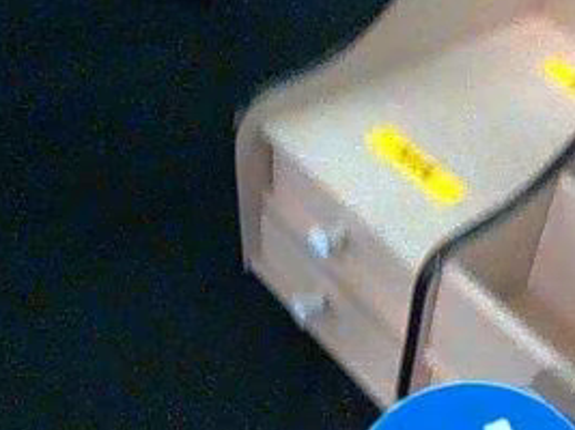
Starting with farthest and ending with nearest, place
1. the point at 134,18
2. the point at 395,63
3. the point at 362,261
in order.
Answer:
the point at 134,18 → the point at 395,63 → the point at 362,261

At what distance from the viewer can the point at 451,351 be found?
0.307m

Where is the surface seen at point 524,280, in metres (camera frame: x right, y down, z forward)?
(0.097, 0.027, 0.338)

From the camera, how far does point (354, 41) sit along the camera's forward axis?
1.196 ft

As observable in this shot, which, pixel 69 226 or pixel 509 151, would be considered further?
pixel 69 226

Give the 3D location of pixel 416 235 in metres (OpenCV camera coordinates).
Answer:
(0.048, 0.008, 0.313)

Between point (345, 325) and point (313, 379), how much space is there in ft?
0.090

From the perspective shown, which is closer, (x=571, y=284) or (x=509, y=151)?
(x=571, y=284)

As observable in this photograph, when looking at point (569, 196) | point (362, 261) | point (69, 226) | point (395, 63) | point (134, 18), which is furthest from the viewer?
point (134, 18)

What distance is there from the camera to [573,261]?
314 mm

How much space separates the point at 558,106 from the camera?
37.2 cm

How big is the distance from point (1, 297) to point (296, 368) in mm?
137

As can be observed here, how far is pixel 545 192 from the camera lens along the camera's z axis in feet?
0.996

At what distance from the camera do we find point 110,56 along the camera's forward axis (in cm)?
54.0

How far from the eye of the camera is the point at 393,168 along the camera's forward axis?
0.339 m

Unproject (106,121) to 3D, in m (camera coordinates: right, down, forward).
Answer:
(-0.097, -0.051, 0.494)

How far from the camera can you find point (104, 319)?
1.286 feet

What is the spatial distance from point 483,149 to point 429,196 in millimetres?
40

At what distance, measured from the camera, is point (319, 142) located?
0.351 metres

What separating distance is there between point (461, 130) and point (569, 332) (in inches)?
3.83

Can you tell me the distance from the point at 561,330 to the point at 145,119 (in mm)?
269

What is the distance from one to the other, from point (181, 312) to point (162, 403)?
0.049 m

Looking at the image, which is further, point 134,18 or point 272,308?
point 134,18
